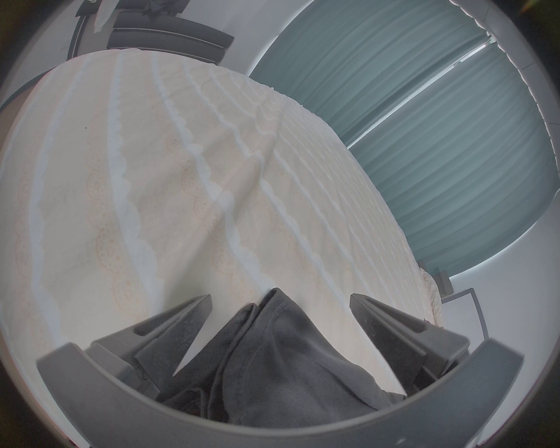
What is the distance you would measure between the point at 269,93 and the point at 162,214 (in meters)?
0.603

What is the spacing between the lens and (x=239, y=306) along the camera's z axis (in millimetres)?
103

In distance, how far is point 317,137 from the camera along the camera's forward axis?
52.3cm

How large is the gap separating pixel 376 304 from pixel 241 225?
0.121 metres

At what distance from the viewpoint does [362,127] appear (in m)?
1.157

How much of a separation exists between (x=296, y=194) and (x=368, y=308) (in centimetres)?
18.0

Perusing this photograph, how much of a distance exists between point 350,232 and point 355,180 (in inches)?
14.97

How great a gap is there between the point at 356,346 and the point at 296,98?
1966 millimetres

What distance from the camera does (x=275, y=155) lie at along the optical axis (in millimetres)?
241

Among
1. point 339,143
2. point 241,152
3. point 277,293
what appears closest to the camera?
point 277,293

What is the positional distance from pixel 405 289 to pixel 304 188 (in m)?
0.530

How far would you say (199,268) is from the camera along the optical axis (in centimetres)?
9.7

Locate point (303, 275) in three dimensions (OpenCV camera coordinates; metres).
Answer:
(0.026, 0.055, 0.158)

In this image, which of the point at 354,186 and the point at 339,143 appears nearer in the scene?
the point at 354,186

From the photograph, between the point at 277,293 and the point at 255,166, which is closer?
the point at 277,293

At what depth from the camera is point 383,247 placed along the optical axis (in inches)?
16.11

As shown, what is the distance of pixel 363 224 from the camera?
37.8cm

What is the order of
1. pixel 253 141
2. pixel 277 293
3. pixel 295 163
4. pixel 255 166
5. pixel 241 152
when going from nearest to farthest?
pixel 277 293 → pixel 255 166 → pixel 241 152 → pixel 253 141 → pixel 295 163

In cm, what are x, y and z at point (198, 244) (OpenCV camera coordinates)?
(-6.0, 1.5, 10.3)

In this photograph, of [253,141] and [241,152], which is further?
[253,141]

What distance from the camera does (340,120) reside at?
1.240m

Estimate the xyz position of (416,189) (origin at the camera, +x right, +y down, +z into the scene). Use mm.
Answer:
(1262, -322, 1082)

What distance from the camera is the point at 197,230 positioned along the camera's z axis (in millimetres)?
108
